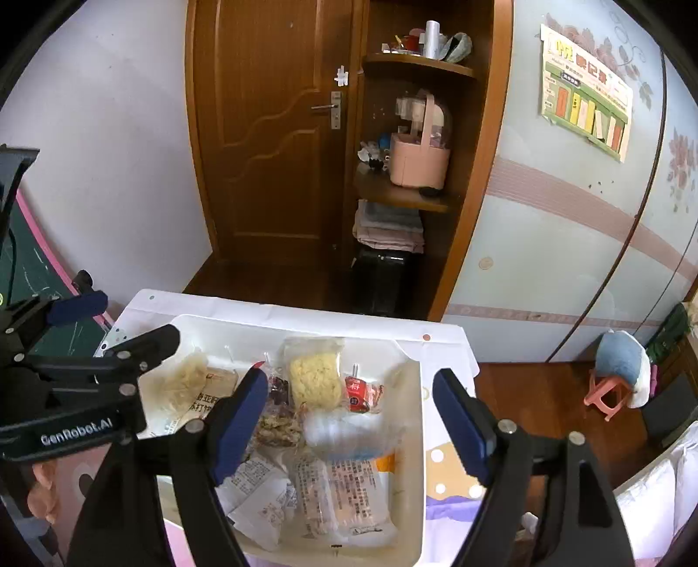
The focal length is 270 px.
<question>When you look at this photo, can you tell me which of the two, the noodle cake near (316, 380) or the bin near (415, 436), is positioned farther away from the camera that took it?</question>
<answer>noodle cake</answer>
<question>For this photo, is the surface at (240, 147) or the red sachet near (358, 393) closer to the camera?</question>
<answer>red sachet near (358, 393)</answer>
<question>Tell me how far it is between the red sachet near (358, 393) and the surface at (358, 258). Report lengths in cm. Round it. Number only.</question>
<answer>84</answer>
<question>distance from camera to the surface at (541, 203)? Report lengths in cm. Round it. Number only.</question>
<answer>60</answer>
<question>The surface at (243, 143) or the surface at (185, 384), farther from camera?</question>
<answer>surface at (243, 143)</answer>
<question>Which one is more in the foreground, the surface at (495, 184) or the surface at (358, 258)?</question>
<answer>surface at (495, 184)</answer>
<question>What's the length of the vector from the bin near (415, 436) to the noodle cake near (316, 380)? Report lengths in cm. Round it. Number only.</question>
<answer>12</answer>
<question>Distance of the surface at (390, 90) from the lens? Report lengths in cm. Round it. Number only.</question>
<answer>89</answer>
